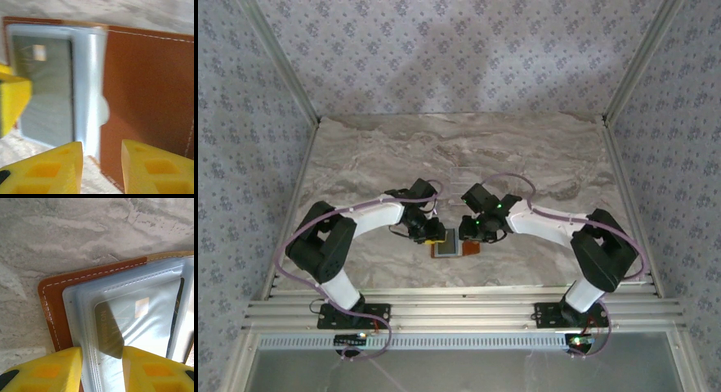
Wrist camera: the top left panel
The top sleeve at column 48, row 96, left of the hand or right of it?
Left.
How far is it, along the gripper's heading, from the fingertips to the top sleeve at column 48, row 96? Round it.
0.05 meters.
